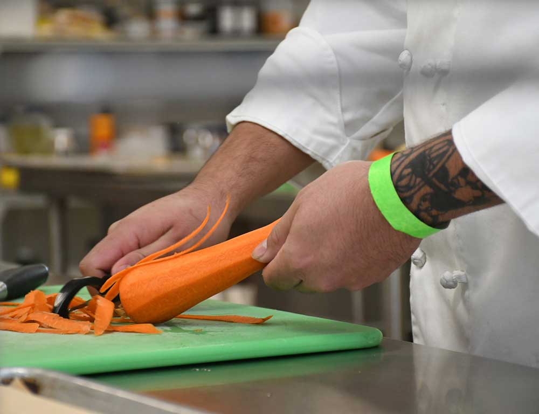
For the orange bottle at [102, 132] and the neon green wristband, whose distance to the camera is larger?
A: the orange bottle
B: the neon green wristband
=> A
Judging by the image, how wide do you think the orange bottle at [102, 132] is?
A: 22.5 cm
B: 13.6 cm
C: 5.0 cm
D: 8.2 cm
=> D
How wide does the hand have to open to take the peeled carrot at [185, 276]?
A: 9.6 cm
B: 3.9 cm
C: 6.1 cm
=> C
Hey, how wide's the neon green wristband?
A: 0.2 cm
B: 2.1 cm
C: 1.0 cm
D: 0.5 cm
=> B
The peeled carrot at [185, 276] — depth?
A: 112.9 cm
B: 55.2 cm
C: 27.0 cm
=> A
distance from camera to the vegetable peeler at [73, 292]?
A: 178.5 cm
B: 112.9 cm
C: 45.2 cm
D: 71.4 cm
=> B
